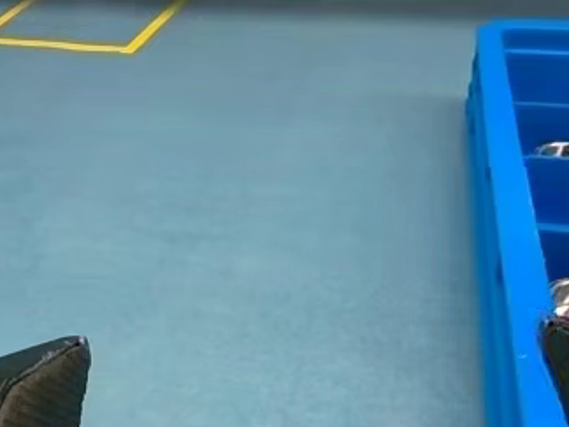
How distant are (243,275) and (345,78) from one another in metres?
0.216

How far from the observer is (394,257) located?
31.6cm

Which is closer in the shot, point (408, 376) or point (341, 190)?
point (408, 376)

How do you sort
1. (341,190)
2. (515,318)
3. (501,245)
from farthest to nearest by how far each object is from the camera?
(341,190), (501,245), (515,318)

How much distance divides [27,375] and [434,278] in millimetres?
242

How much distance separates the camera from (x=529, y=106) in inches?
14.13

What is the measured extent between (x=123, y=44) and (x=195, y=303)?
31.5 centimetres

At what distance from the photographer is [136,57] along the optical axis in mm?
518

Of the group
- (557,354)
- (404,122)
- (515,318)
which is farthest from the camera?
(404,122)

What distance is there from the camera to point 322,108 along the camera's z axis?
0.441 metres

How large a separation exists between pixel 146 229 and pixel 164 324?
7.0cm

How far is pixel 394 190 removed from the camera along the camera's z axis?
0.362 metres

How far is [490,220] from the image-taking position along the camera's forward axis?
0.841 feet

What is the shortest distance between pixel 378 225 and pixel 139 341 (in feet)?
0.424

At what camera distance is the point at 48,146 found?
0.410m

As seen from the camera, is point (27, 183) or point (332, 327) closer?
point (332, 327)

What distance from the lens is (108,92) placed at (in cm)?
47.1

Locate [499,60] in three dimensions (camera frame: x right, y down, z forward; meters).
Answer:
(0.108, -0.076, 0.357)

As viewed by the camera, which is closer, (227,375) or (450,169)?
(227,375)

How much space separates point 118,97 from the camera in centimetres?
46.2

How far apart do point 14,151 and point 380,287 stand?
239 millimetres

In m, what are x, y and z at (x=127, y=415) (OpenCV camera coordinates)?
(-0.056, 0.073, 0.241)

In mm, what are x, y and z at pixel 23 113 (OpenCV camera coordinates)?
(-172, -66, 450)
